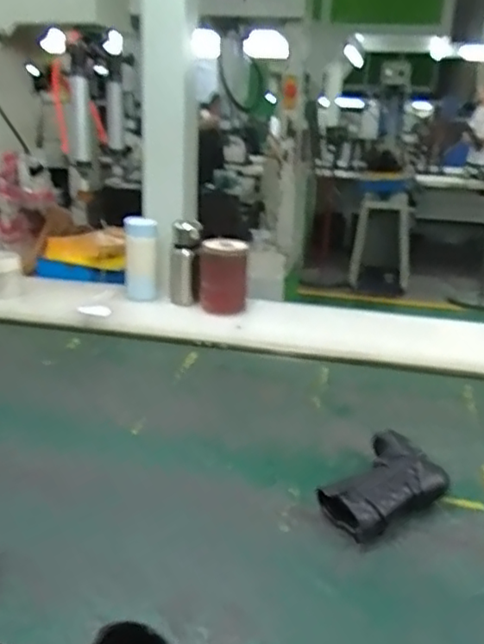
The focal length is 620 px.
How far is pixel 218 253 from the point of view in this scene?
139.3 centimetres

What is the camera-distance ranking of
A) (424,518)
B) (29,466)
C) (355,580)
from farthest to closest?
1. (29,466)
2. (424,518)
3. (355,580)

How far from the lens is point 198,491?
844 millimetres

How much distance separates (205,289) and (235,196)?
2.580 feet

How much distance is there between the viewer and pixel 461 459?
3.136 ft

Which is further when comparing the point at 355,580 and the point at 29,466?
the point at 29,466

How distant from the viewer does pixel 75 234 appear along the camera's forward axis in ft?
6.427

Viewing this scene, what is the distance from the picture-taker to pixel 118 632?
322 millimetres

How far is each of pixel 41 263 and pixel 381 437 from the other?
3.803 ft

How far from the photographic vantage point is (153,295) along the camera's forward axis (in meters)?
1.511

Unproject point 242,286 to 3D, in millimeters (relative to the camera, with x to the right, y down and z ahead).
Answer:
(0, -80, 1418)

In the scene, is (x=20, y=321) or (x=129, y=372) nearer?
(x=129, y=372)

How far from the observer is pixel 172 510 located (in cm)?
82.2

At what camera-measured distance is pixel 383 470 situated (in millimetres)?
807

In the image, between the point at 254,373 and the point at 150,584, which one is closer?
the point at 150,584

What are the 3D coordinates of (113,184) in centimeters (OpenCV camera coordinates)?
(-48.2, -51.3, 234.7)

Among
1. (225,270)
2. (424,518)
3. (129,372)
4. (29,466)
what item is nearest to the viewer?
(424,518)

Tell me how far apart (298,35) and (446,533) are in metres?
1.918

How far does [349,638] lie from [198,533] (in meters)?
0.249

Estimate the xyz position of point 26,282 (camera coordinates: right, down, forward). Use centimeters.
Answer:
(-54.1, -9.9, 156.8)

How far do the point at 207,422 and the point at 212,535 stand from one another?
13.02 inches

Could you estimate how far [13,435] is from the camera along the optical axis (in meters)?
0.961

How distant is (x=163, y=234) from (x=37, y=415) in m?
0.583
